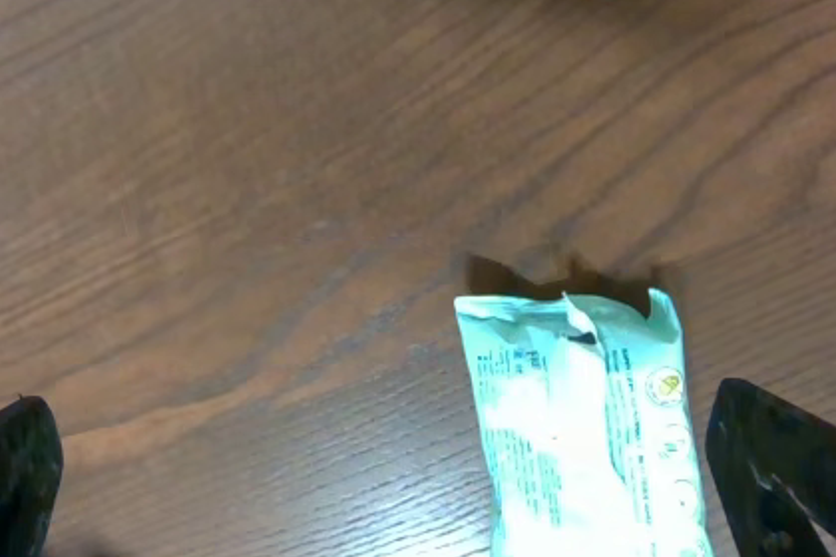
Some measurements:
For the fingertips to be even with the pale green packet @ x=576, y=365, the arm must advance 0.105 meters.
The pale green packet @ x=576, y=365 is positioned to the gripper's right.
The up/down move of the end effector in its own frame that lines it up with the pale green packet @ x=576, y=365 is 0.067 meters down.
